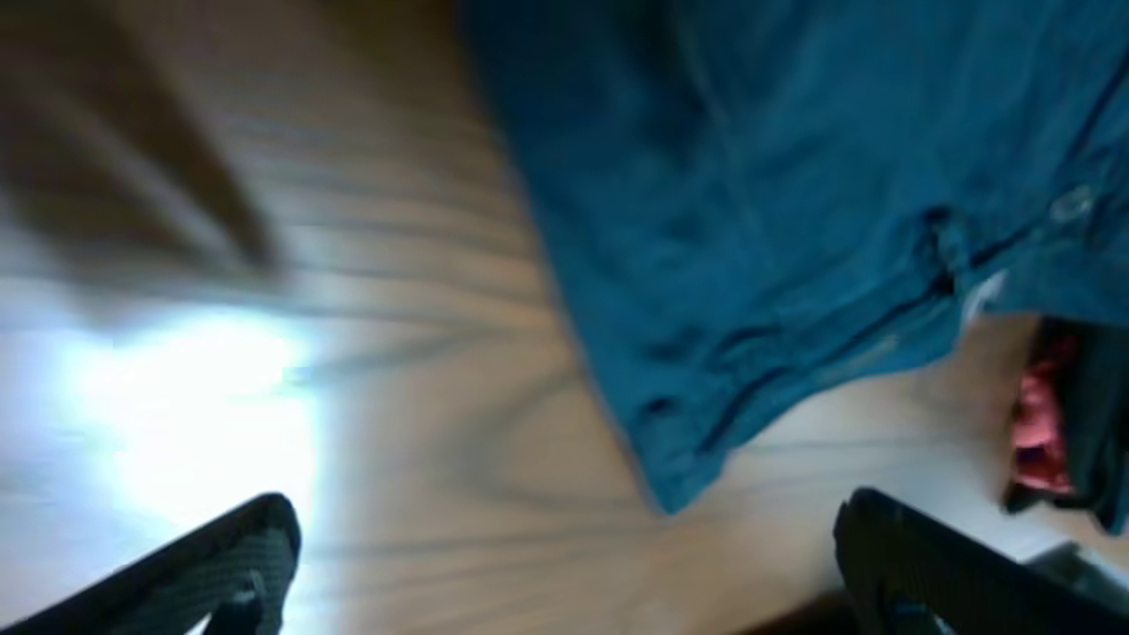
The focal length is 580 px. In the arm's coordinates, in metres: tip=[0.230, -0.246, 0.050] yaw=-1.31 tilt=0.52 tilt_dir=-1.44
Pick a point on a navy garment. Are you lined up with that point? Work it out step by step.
Navy garment: at (801, 159)
Going straight down, the gripper lands at: (441, 343)
Gap right in the picture ≈ 0.114 m
Gap up in the picture ≈ 0.033 m
Picture right, in the arm's axes = (cos(yaw), sin(yaw)) = (cos(-1.31), sin(-1.31)) = (0.258, -0.966)
Picture up, in the arm's axes = (-sin(yaw), cos(yaw)) = (0.966, 0.258)
Move = gap right · picture right + gap up · picture up = 0.114 · (0.258, -0.966) + 0.033 · (0.966, 0.258) = (0.061, -0.102) m
New position = tip + move = (0.230, -0.246) + (0.061, -0.102) = (0.291, -0.348) m
Distance to move = √(0.061² + (-0.102)²) = 0.119 m
Lined up (within 0.02 m)? 0.119 ≥ 0.02, so no
